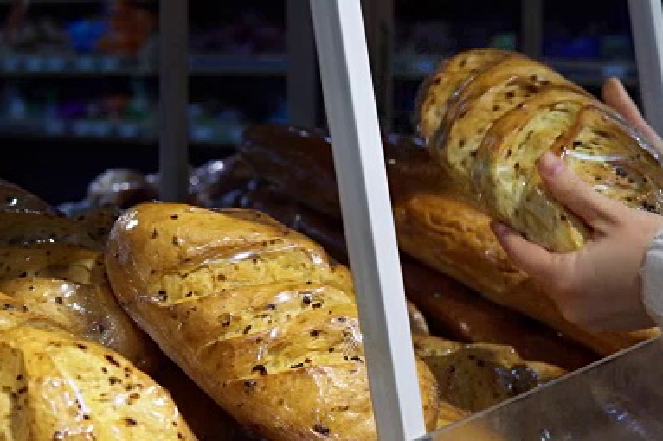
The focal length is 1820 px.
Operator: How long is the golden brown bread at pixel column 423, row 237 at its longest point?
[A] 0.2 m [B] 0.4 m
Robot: B
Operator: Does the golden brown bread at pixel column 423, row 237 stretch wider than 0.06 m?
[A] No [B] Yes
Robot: B
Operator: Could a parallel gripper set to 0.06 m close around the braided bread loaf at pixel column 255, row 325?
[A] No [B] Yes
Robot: A
